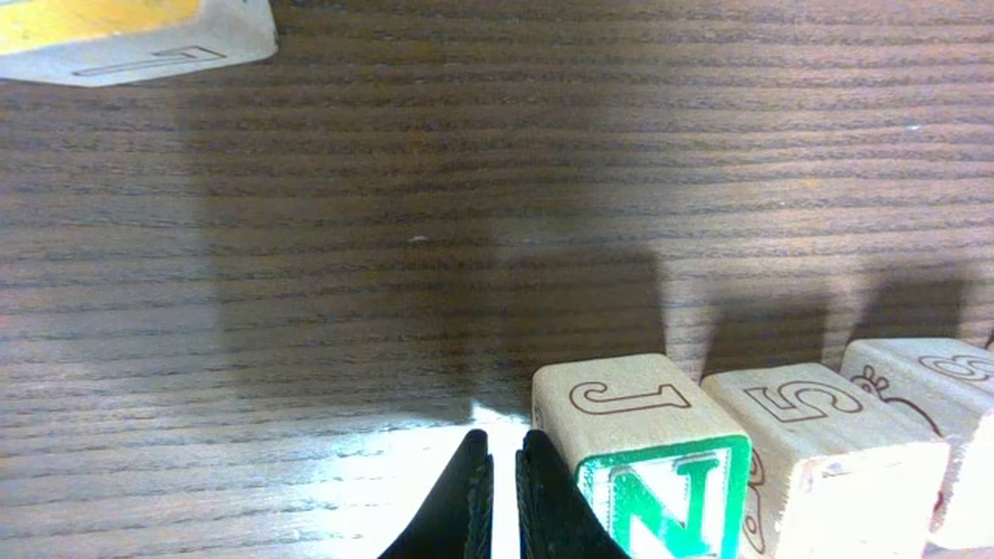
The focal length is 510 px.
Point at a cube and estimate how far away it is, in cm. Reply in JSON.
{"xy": [649, 443], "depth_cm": 7.8}
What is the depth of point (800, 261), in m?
0.11
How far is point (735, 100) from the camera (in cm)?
9.4
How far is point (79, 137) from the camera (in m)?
0.08
